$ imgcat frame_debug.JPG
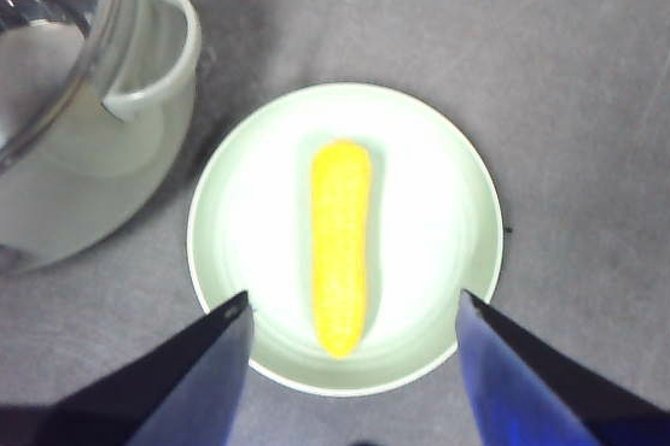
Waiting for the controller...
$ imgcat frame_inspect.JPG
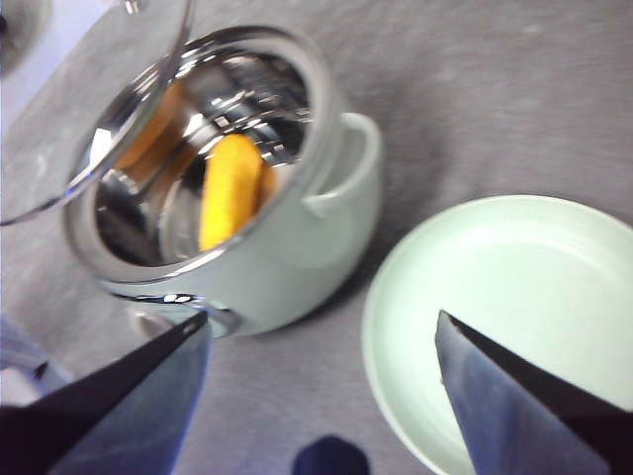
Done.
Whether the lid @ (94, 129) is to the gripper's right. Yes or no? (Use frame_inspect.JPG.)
No.
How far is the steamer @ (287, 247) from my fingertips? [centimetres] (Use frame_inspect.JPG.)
16.4
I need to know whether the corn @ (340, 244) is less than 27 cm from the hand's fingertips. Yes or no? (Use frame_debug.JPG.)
Yes.
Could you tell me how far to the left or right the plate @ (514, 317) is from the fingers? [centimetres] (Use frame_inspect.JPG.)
right 13.2
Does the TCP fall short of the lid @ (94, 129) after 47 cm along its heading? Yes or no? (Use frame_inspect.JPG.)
No.
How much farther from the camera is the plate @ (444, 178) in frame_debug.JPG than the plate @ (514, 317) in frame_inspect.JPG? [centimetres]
6.1
